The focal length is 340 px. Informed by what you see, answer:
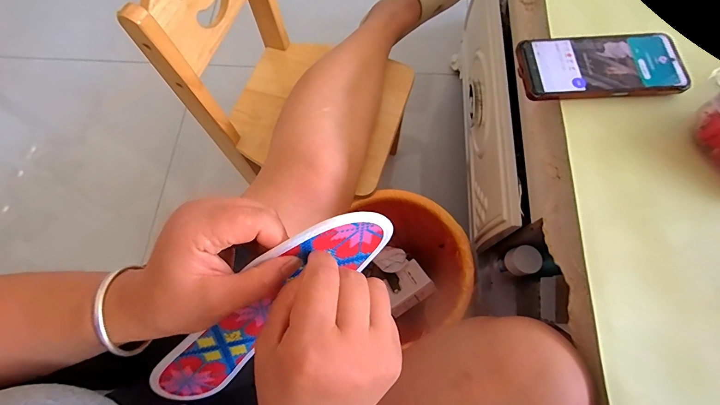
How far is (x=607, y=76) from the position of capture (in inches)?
14.20

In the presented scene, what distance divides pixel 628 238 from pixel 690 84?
0.189 metres

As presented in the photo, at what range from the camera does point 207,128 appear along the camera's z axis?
538mm

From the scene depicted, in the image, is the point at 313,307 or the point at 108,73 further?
the point at 108,73

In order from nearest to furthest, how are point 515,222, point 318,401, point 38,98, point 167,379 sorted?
point 318,401
point 167,379
point 515,222
point 38,98

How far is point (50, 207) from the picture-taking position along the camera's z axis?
5.469 feet

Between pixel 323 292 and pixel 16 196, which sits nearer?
pixel 323 292

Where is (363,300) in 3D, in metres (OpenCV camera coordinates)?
(0.002, 0.056, 0.196)

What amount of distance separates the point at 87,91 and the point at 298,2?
894mm

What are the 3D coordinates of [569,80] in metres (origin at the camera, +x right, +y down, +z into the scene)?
(0.222, -0.129, 0.361)

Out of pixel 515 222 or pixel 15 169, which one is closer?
pixel 515 222

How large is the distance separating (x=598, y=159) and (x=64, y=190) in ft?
7.068

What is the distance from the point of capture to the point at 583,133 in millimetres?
350

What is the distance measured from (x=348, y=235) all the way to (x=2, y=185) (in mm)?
2009

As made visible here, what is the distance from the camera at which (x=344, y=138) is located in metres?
0.477

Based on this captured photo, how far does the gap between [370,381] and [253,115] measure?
538 millimetres

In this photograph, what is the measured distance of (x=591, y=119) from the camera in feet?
1.167

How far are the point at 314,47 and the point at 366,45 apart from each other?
5.71 inches

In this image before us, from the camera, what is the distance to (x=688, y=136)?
34.8cm

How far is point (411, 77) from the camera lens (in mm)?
638

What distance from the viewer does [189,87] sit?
45.4 centimetres

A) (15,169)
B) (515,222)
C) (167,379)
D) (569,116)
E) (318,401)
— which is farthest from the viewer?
(15,169)

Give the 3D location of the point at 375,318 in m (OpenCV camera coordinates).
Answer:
(0.009, 0.067, 0.197)
